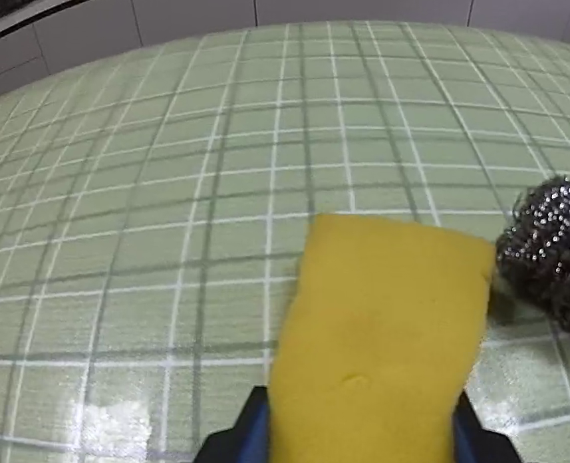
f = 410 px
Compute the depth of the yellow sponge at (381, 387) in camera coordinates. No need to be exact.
11 cm
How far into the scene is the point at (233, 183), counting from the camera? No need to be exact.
20 cm
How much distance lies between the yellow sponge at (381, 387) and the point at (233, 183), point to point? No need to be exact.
12 cm
